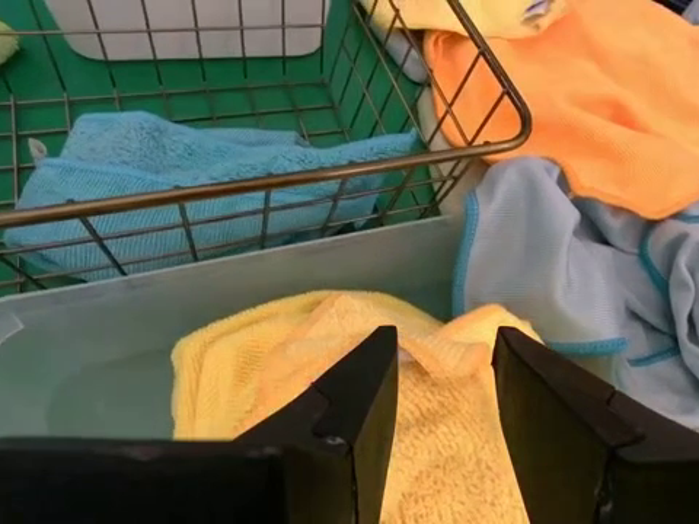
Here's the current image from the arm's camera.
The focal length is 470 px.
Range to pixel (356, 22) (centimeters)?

40.5 centimeters

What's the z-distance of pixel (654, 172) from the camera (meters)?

0.293 meters

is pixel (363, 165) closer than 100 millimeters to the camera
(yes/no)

no

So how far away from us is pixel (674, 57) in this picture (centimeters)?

35.7 centimeters

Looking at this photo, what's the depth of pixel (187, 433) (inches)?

7.8 inches

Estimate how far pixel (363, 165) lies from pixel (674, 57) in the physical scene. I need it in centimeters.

34.9 centimeters

